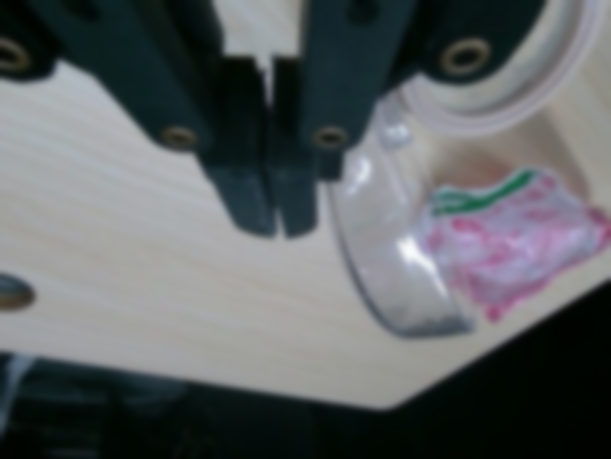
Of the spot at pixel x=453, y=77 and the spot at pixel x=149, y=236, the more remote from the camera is the spot at pixel x=149, y=236.
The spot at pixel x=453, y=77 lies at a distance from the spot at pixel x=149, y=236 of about 28 cm.
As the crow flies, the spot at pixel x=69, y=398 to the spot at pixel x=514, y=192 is 187 cm.
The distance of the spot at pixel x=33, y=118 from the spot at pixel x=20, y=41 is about 21 cm.
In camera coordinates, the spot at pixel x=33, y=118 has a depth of 23 cm.
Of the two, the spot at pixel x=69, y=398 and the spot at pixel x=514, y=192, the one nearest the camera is the spot at pixel x=514, y=192.
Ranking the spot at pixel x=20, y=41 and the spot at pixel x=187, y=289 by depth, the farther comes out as the spot at pixel x=187, y=289.
